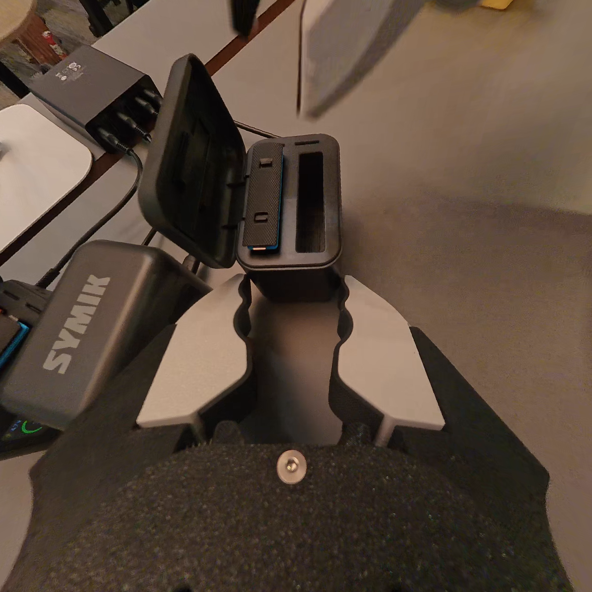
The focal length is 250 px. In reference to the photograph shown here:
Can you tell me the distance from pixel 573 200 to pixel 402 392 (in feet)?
0.58

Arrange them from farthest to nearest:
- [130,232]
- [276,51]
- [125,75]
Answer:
[276,51], [125,75], [130,232]

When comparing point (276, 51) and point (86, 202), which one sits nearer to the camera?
point (86, 202)

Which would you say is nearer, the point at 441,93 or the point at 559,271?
the point at 559,271

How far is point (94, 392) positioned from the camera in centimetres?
8.8

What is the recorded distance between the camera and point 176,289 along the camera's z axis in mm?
115

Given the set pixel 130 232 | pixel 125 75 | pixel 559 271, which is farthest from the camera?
pixel 125 75

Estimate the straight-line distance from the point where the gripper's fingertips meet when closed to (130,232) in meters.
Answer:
0.14

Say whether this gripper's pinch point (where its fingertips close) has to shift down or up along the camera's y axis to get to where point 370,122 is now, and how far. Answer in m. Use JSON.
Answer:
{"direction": "up", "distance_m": 0.123}

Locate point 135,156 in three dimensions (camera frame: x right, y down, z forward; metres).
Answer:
(-0.124, -0.108, 0.192)

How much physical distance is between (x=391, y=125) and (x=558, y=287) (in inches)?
5.94

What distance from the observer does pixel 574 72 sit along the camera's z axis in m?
0.18

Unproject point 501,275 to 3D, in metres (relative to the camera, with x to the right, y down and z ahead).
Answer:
(0.115, -0.012, 0.140)

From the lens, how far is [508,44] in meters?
0.20

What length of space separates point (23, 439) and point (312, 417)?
137mm

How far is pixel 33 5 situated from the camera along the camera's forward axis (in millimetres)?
129

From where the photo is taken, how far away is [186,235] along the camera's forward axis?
0.282 ft

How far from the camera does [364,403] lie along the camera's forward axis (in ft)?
0.21

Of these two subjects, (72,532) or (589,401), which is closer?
(72,532)

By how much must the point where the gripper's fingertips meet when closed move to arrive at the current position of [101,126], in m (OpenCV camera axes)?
(-0.156, -0.128, 0.058)

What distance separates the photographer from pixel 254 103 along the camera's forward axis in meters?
0.21

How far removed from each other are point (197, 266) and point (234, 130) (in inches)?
3.07

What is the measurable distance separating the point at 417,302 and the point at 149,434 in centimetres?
13.5

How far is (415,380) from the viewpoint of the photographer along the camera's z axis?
72 mm

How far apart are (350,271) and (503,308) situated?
8.3cm

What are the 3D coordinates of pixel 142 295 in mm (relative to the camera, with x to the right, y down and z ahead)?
(-62, 0, 100)

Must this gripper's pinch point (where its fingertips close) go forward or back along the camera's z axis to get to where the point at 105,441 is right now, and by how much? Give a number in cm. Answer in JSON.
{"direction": "back", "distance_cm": 8.8}
